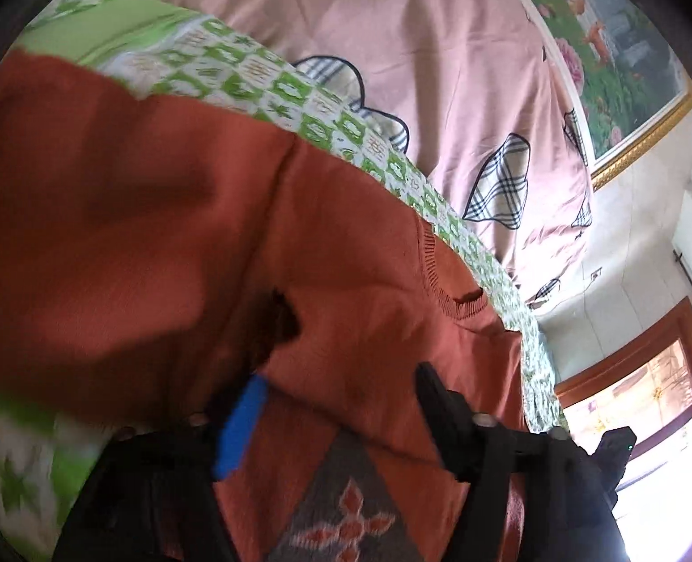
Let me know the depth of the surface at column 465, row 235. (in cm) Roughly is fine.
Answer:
It's 47 cm away.
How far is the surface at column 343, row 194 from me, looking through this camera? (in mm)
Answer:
Around 206 mm.
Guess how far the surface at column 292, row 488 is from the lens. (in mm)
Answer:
Maybe 95 mm.
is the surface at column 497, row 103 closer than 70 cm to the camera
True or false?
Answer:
true
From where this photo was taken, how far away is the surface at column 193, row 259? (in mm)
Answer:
Maybe 96 mm.
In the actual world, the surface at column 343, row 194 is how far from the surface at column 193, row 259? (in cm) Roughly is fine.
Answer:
The distance is about 14 cm.
